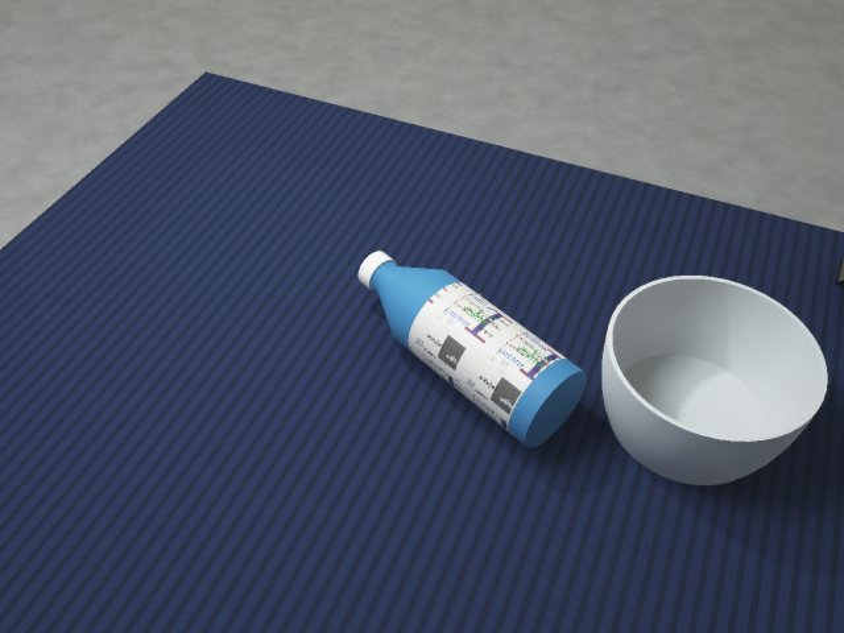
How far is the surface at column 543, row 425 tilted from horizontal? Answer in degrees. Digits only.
90
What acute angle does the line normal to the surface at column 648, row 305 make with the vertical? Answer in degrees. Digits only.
86
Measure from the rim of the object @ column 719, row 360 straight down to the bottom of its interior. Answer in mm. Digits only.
72
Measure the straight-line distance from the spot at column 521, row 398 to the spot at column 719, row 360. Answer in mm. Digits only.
181
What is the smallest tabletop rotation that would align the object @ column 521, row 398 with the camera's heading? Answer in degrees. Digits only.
43
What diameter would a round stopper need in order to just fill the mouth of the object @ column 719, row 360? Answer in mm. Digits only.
134
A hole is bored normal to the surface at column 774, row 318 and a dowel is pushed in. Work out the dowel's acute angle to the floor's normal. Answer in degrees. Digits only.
88
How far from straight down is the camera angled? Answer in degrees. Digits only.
42
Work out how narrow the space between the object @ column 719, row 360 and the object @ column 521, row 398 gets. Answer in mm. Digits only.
10
